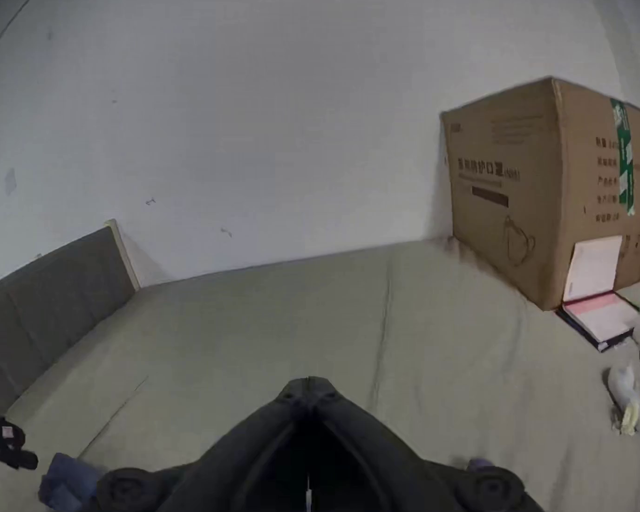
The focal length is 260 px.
> Which is farther out, point 247,347 or point 250,90?
point 250,90
> What is the depth separation between point 258,311 and point 312,92, the farther of the two in m? Just the number.
0.170
> Give an estimate of the distance between point 247,347 and point 312,92. Give it in m. Just the number.
0.884
> For this image, determine the depth of point 174,148. Give it in m. Just the number.
0.949
> point 458,246 or point 221,455 nearer to camera
point 221,455
> In the actual world, point 258,311 is how far from point 250,90 in m? Just the number.
0.817
> Estimate the real-world distance between point 174,148 and point 458,246. Give it in m. Just the number.
1.188
